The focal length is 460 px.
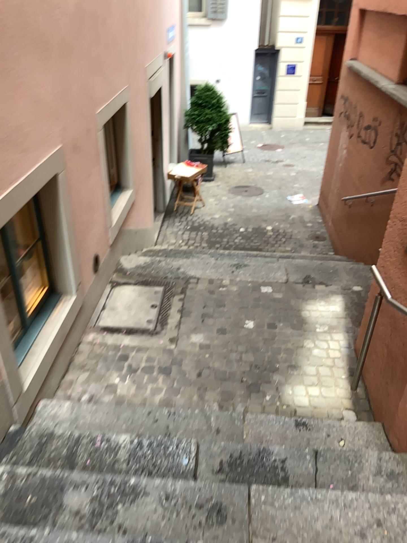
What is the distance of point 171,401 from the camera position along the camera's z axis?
2.97 meters

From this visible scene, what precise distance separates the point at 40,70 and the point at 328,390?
2.67 meters

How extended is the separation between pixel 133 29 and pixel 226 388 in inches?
156

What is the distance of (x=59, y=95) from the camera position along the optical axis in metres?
2.82

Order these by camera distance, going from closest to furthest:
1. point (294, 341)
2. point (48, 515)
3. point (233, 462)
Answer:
point (48, 515)
point (233, 462)
point (294, 341)

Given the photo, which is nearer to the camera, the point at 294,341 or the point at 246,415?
the point at 246,415

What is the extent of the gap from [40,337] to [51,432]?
59 centimetres

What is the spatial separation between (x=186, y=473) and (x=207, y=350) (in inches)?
53.6

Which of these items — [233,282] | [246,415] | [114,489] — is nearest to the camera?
[114,489]

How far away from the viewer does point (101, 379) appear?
10.3 ft

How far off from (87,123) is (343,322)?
2604 millimetres

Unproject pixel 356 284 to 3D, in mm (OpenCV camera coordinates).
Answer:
(1471, 179, 4371)

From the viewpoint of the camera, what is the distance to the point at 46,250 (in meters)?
3.16

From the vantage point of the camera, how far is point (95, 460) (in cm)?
223

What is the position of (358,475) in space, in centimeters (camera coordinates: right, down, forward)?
(76, 102, 222)

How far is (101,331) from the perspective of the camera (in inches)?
144

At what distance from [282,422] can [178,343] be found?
3.73 ft

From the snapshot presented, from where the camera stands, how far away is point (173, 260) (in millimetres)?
4754

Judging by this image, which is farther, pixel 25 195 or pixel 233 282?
pixel 233 282

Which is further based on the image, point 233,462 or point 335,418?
point 335,418

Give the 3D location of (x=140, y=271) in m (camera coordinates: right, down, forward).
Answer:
(-0.62, 0.06, 4.53)

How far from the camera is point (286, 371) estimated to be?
3291mm

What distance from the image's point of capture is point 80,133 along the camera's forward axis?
331 centimetres
